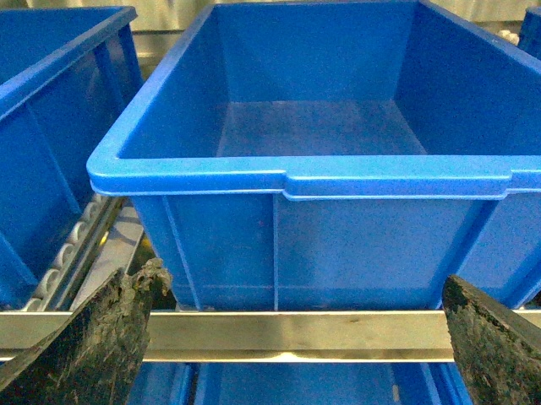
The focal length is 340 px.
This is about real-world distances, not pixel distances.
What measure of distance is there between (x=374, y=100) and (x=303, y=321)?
0.512 m

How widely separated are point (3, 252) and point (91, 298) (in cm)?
30.3

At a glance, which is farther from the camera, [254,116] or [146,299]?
[254,116]

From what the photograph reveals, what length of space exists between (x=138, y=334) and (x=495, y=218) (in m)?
0.220

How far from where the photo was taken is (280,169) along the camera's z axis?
177 millimetres

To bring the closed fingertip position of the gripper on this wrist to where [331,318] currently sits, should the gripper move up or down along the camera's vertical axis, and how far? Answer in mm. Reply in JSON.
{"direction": "down", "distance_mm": 66}

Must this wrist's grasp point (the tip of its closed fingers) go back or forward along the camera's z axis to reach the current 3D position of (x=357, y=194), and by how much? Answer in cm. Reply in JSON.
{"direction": "forward", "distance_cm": 7.9}

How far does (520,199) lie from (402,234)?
0.072m

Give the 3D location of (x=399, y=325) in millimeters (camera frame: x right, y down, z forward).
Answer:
(102, 95, 265)

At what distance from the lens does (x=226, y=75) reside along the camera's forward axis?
2.051 feet

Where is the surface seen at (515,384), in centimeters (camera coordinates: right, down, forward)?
(5.3, 3.9, 7.2)

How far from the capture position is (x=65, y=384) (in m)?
0.065

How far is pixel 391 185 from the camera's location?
0.176m

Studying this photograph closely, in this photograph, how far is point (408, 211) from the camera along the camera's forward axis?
7.98 inches

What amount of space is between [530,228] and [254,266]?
0.187m

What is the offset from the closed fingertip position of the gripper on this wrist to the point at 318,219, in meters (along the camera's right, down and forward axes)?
(0.022, -0.014, 0.110)

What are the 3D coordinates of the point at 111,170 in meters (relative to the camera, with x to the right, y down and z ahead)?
(-0.089, -0.020, 0.187)

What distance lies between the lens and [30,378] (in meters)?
0.062

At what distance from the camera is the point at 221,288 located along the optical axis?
275mm

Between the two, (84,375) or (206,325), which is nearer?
(84,375)

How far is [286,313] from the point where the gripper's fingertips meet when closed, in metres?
0.173

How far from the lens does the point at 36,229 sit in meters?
0.359

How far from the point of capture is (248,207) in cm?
20.4

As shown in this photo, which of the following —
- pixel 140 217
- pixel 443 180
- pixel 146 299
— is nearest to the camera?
pixel 146 299

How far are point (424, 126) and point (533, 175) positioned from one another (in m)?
0.355

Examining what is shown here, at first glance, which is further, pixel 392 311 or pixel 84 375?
pixel 392 311

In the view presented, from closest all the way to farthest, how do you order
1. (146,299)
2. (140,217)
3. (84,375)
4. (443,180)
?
(84,375)
(146,299)
(443,180)
(140,217)
